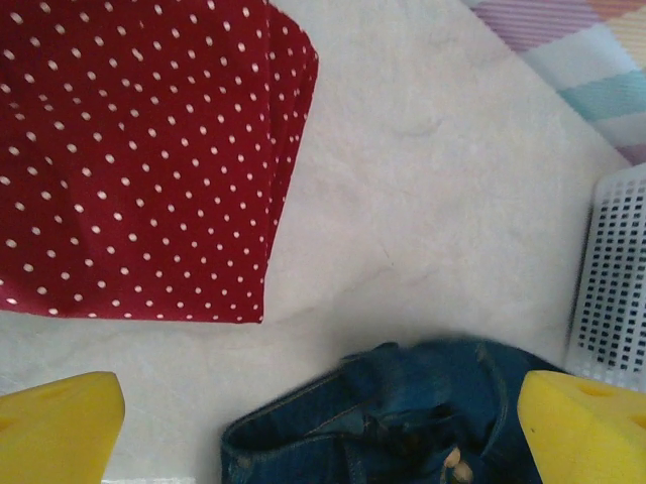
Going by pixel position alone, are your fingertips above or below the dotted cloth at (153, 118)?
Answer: below
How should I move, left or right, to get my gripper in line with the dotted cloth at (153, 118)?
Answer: left
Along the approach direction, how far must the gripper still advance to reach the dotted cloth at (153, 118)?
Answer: 136 millimeters
